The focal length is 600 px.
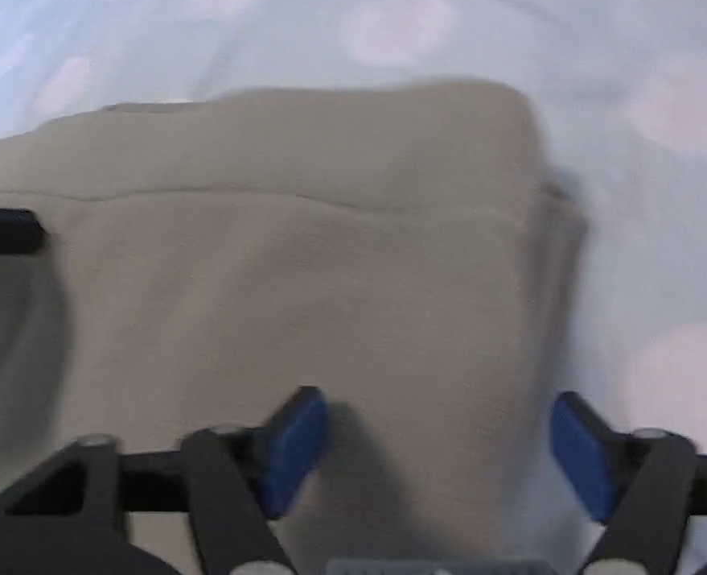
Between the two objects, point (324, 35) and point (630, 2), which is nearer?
point (630, 2)

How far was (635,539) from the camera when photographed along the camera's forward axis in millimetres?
63

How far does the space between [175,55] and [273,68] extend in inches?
4.24

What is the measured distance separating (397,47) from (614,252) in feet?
0.604

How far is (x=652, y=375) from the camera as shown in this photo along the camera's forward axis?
0.208 m

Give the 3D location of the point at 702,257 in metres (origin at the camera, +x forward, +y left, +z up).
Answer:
(0.217, -0.142, 0.012)

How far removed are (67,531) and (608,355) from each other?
0.666 feet

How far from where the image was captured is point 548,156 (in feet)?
0.874

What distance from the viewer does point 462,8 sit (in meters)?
0.332

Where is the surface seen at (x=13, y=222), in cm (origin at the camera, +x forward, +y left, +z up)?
(26.8, 17.2, 3.0)

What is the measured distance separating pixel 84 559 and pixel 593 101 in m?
0.283

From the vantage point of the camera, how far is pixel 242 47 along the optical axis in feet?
1.303

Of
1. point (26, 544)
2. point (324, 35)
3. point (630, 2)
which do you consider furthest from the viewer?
point (324, 35)

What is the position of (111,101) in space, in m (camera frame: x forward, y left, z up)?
(0.439, 0.197, 0.144)

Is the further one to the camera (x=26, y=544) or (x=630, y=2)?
(x=630, y=2)

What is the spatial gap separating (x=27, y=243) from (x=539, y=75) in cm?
27.5

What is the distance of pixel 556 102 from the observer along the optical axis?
27.7 centimetres

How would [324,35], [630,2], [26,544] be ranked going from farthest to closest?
[324,35], [630,2], [26,544]

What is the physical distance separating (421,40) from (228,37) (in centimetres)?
16.0

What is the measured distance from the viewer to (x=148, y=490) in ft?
0.296

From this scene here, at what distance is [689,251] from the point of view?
8.70 inches

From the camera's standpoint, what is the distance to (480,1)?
330 mm

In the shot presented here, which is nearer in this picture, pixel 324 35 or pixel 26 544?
pixel 26 544
